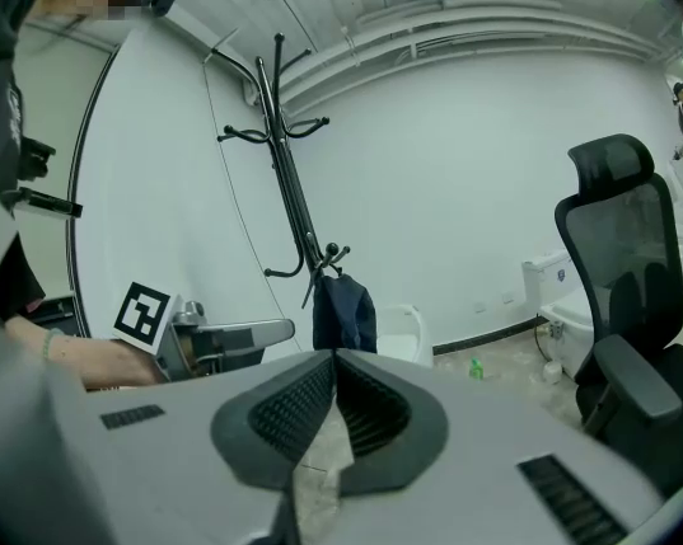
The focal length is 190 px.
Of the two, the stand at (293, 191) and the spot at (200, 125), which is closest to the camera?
The stand at (293, 191)
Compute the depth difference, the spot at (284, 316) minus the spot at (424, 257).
Around -0.9 ft
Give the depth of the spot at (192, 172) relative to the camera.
Around 2.4 ft
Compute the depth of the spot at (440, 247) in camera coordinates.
Around 4.6 ft
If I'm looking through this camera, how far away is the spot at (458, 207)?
Around 4.3 ft
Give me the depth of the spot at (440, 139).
Around 4.1 ft
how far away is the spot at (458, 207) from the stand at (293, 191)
Around 4.5 ft
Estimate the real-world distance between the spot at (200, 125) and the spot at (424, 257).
Around 5.8 ft
